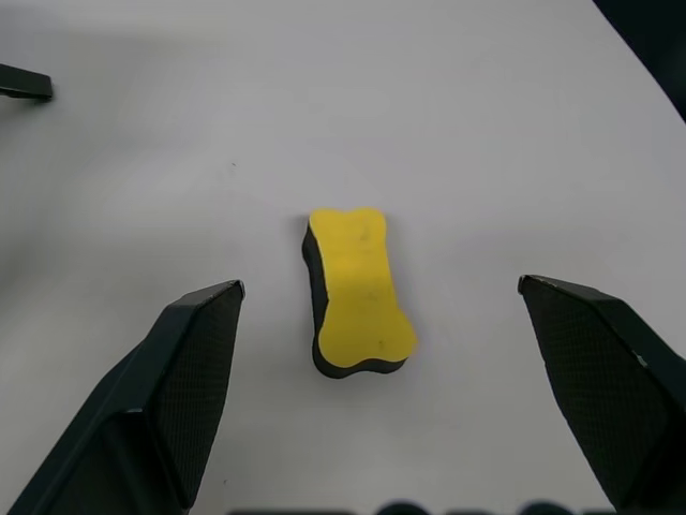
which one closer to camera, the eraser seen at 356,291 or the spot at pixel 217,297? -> the spot at pixel 217,297
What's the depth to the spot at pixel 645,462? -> about 6.4 centimeters
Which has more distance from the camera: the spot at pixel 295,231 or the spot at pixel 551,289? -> the spot at pixel 295,231
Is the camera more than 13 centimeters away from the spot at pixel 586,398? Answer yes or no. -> no
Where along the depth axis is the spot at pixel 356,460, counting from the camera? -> about 15.7 centimeters
